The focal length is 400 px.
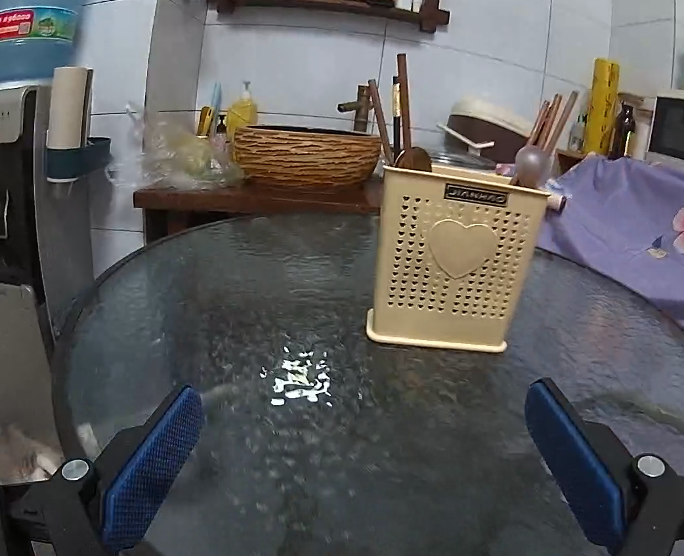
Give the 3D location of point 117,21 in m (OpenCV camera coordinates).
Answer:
(-0.558, -0.615, 0.720)

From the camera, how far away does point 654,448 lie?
0.749 feet

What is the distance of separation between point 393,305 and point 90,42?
985mm

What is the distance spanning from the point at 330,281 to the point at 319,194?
19.07 inches

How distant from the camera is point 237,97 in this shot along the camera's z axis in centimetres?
119.0

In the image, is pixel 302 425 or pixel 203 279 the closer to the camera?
pixel 302 425

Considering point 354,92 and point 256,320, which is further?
point 354,92

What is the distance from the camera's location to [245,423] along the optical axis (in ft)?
0.83

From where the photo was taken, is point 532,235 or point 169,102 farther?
point 169,102

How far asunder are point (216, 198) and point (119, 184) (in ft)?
0.83

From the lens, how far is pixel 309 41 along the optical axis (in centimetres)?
113.2

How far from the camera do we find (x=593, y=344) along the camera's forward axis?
0.38 meters

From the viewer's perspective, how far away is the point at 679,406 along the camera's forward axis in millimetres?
274

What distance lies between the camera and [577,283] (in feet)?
1.84

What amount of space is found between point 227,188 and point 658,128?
1.24 meters

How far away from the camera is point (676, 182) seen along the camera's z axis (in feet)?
2.43

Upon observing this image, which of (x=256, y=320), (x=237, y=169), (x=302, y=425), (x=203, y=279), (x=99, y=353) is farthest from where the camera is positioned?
(x=237, y=169)

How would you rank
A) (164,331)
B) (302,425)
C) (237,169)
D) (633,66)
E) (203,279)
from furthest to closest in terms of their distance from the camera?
(633,66) → (237,169) → (203,279) → (164,331) → (302,425)

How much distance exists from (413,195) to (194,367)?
0.22 meters

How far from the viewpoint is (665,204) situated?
761 mm

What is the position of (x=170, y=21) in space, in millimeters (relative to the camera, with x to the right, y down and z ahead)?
(-458, -659, 822)

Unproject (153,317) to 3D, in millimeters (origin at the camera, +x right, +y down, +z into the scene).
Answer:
(-184, 39, 362)

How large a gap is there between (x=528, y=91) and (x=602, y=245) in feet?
2.42
